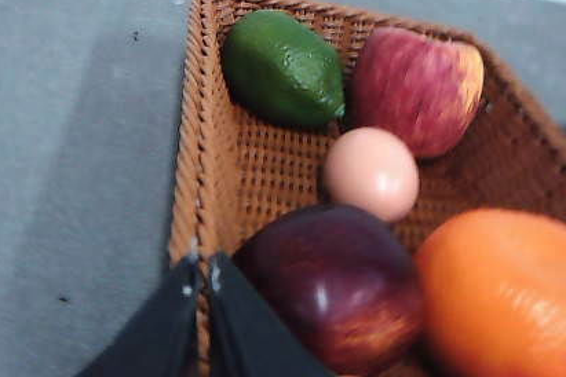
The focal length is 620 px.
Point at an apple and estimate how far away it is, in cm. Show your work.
Pixel: (416, 83)
Edges: (353, 81), (477, 107)
Size in pixels = sqrt((477 - 353)**2 + (107 - 81)**2) = 127 px
Real size ~ 6.7 cm
Depth = focal length * real size / size in pixels = 620 * 6.7 / 127 = 32.7 cm
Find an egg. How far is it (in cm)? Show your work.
Pixel: (371, 171)
Edges: (327, 153), (417, 188)
Size in pixels = sqrt((417 - 327)**2 + (188 - 153)**2) = 97 px
Real size ~ 4.5 cm
Depth = focal length * real size / size in pixels = 620 * 4.5 / 97 = 28.8 cm
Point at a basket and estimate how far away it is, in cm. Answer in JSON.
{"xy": [244, 171], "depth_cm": 33.4}
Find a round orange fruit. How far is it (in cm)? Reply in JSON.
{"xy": [526, 302], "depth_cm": 21.0}
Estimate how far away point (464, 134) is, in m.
0.38
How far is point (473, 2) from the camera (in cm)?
68.6
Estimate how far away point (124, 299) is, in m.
0.26
